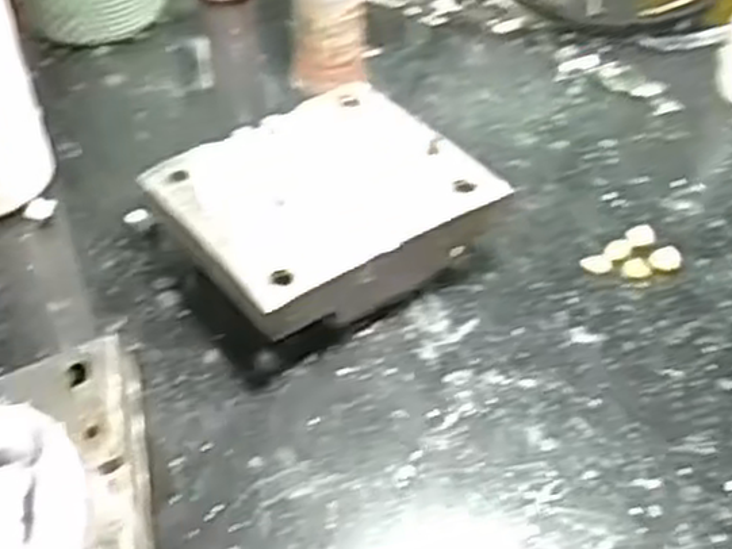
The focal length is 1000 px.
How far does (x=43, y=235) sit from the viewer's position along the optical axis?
490 mm

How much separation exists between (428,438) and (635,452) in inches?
3.16

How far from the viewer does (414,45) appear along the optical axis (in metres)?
0.62

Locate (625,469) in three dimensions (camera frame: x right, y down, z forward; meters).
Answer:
(0.099, 0.076, 0.386)

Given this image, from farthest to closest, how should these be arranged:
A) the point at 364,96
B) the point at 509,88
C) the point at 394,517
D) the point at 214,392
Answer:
the point at 509,88 → the point at 364,96 → the point at 214,392 → the point at 394,517

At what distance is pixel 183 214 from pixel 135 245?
59 mm

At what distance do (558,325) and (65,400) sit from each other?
0.22 metres

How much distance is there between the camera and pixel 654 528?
0.37 metres

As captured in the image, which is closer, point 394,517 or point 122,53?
point 394,517

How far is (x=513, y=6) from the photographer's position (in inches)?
25.18

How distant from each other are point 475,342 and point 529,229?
0.275ft

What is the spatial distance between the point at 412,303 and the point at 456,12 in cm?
26.6

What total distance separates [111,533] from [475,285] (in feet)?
0.75

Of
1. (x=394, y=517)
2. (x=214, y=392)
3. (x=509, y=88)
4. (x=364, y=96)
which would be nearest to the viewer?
(x=394, y=517)

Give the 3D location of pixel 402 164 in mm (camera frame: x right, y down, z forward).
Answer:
(16, -50, 463)

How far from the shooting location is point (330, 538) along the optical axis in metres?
0.36

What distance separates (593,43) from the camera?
608mm

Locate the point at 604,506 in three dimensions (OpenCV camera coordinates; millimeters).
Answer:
(89, 87, 374)

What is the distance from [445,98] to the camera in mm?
582

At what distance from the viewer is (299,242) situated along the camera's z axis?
42.5 cm

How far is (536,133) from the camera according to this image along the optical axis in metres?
0.55

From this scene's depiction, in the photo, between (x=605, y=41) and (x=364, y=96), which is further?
(x=605, y=41)

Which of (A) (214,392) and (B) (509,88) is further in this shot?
(B) (509,88)
